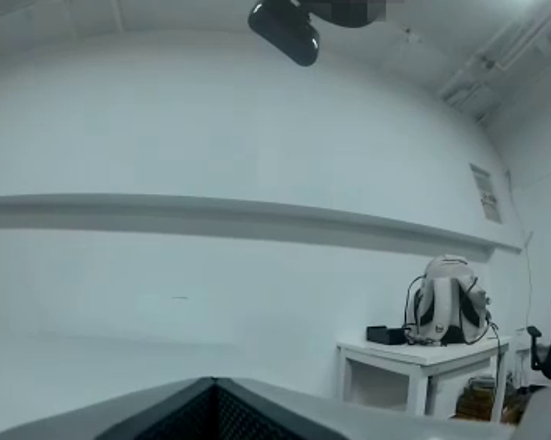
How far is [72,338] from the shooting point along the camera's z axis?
756mm

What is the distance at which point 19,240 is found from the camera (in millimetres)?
784

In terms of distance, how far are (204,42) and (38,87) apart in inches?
44.51

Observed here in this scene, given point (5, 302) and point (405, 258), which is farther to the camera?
point (405, 258)

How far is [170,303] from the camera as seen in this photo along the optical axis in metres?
0.992

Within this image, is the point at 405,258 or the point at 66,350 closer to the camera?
the point at 66,350

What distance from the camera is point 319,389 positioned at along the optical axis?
3.740ft

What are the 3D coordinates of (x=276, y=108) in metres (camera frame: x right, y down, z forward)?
(0.025, -0.660, 1.378)

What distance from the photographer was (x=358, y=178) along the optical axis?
56.18 inches

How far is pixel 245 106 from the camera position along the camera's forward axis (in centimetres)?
131.1

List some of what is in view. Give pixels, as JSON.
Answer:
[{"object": "backpack", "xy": [445, 303]}]

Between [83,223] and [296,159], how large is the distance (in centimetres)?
118.6

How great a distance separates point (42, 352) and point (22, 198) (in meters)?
0.851

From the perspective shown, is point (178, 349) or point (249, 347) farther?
point (249, 347)

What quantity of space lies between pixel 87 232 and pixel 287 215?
42.13 inches

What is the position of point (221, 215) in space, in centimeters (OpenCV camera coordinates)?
(-27.4, -2.8, 120.1)

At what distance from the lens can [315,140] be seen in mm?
1395

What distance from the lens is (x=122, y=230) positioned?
100.5 centimetres
